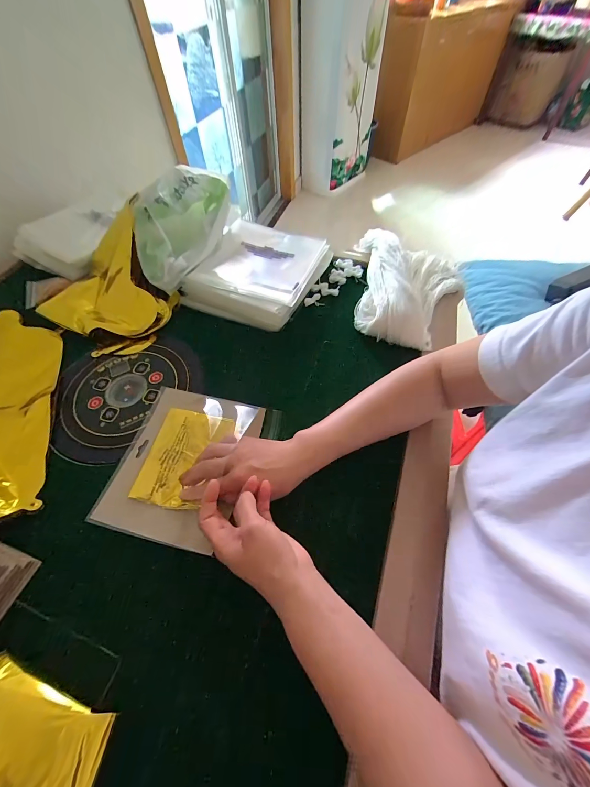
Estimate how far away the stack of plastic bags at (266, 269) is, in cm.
57.7
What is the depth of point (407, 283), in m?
0.499
